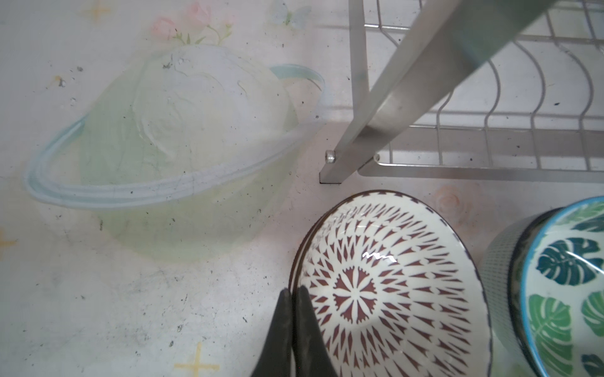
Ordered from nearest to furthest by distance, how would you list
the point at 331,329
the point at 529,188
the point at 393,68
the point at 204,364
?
the point at 393,68 → the point at 331,329 → the point at 204,364 → the point at 529,188

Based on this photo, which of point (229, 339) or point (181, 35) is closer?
point (229, 339)

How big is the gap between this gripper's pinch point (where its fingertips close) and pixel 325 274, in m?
0.05

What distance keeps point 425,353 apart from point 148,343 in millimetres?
194

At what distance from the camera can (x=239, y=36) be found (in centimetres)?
21.7

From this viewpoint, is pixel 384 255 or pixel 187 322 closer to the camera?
pixel 384 255

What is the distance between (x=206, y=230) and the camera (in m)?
0.18

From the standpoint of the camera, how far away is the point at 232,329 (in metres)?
0.17

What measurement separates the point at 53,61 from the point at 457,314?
0.38 metres

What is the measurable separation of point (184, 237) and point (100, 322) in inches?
3.32

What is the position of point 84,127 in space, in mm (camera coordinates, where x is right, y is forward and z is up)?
(-192, 194, 46)

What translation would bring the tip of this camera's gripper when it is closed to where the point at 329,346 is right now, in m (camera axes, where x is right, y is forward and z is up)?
(0.022, 0.031, -0.040)

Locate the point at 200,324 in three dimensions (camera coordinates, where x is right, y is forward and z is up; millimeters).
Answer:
(-74, 168, -106)

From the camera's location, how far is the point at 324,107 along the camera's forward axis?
0.676 feet

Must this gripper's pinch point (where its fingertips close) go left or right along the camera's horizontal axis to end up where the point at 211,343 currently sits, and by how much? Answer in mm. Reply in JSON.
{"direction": "left", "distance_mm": 64}

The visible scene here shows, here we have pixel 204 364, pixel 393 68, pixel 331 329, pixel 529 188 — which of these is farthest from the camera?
pixel 529 188

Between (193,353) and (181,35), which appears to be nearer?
(193,353)

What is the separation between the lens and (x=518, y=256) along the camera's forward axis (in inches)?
5.01

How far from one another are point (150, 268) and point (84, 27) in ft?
0.77

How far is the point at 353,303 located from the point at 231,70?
0.707 feet

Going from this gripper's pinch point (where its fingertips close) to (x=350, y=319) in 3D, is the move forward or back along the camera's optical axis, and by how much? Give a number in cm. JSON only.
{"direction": "forward", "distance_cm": 4.1}

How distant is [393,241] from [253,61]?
197 mm

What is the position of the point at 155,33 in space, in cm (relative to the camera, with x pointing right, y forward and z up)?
(-14.0, 21.4, 14.0)

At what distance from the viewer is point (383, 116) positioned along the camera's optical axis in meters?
0.08

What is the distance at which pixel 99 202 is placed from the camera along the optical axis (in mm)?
182

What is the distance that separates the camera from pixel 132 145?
192 mm

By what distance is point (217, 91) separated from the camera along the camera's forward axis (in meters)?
0.20
